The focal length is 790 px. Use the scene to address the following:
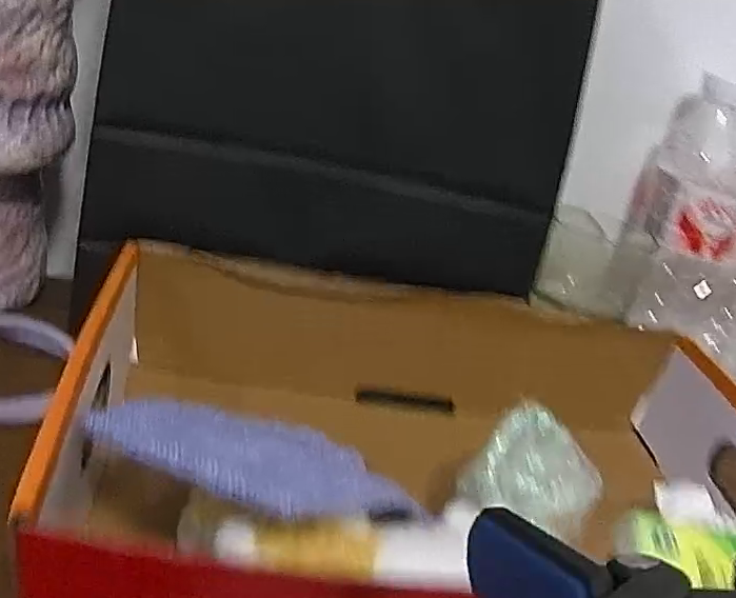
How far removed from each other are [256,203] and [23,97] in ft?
0.458

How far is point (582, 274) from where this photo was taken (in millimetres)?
524

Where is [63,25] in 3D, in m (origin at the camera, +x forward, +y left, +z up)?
(0.401, 0.166, 0.157)

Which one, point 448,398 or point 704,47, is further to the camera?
point 704,47

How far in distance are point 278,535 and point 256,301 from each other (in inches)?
7.81

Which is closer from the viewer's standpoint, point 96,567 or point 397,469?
point 96,567

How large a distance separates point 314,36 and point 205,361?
0.604 feet

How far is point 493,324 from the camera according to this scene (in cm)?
43.5

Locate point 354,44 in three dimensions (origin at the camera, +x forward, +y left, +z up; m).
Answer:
(0.393, 0.004, 0.131)

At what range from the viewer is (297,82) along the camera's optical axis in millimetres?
396

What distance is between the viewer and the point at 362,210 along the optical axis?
1.375 ft

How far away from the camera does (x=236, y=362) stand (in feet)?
1.395

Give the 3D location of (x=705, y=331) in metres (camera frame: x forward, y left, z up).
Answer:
(0.551, -0.255, -0.022)

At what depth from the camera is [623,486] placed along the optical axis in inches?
16.55

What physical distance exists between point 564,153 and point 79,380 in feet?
0.900

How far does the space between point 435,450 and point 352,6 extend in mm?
235

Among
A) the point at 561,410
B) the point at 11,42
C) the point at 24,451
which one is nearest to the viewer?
the point at 24,451

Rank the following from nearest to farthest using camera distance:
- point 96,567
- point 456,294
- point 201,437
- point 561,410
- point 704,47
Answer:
point 96,567
point 201,437
point 456,294
point 561,410
point 704,47

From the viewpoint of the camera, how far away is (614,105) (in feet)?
1.736

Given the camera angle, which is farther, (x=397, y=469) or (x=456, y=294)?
(x=456, y=294)

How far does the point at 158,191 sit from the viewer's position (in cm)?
40.3

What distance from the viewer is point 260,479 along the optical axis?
23.5cm
